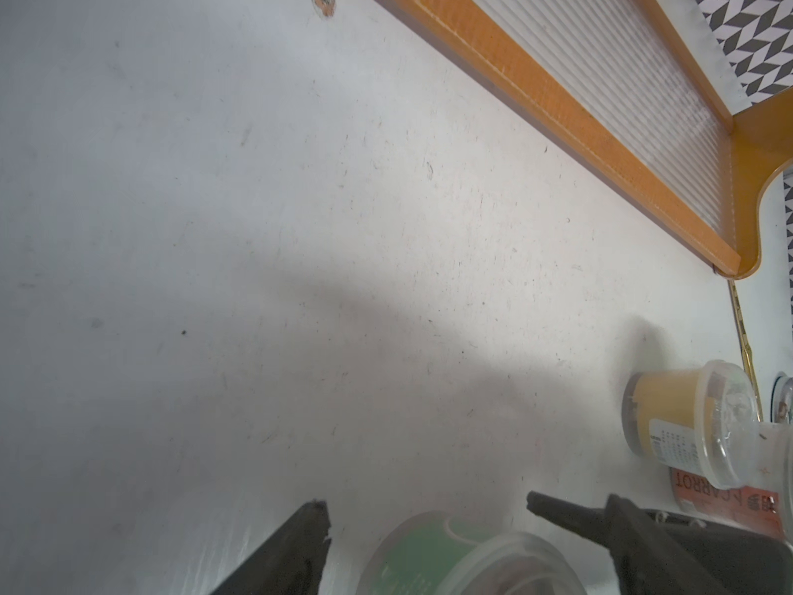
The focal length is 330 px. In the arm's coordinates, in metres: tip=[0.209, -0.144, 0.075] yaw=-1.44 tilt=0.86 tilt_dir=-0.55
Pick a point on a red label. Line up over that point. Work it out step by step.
Red label: pixel (747, 505)
Going straight down, the gripper lands at: (363, 459)
Offset right in the picture ≈ 0.272 m
Offset up in the picture ≈ -0.054 m
Picture right, in the arm's axes = (cos(yaw), sin(yaw)) = (cos(-1.44), sin(-1.44)) = (0.130, -0.991)
Picture up, in the arm's axes = (-sin(yaw), cos(yaw)) = (0.991, 0.130)
Move = offset right × picture right + offset up × picture up = 0.272 × (0.130, -0.991) + (-0.054) × (0.991, 0.130) = (-0.018, -0.277) m
Target = tip + move = (0.209, -0.144) + (-0.018, -0.277) = (0.191, -0.421) m
Length of the move = √((-0.018)² + (-0.277)²) = 0.278 m
Lined up to begin with (within 0.02 m)? 0.278 ≥ 0.02, so no
